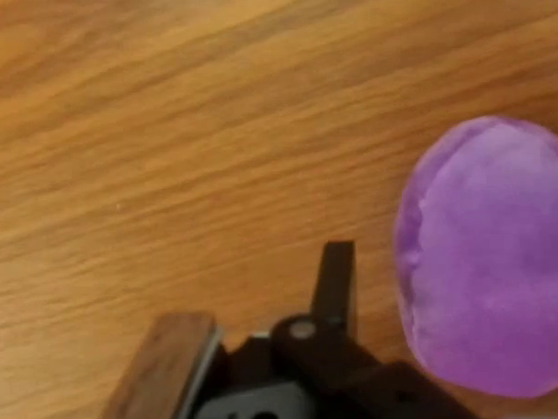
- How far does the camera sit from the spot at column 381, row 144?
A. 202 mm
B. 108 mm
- A. 202 mm
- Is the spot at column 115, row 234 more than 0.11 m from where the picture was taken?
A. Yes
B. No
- A. Yes
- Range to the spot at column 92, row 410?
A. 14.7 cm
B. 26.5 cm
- B. 26.5 cm
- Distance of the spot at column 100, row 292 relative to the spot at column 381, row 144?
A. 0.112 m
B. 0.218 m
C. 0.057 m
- A. 0.112 m
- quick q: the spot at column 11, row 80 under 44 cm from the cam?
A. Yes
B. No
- A. Yes
